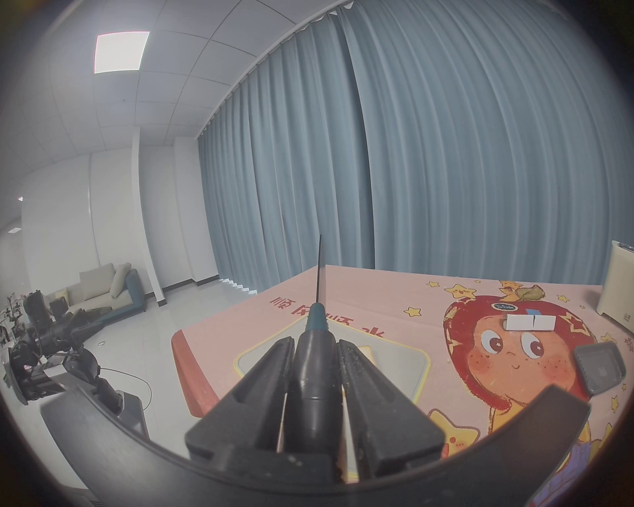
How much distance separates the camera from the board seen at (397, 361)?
approx. 0.21 meters
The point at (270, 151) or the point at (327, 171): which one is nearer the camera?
the point at (327, 171)
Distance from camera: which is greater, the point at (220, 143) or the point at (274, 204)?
the point at (220, 143)
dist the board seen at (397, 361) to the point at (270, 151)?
approx. 1.77 meters
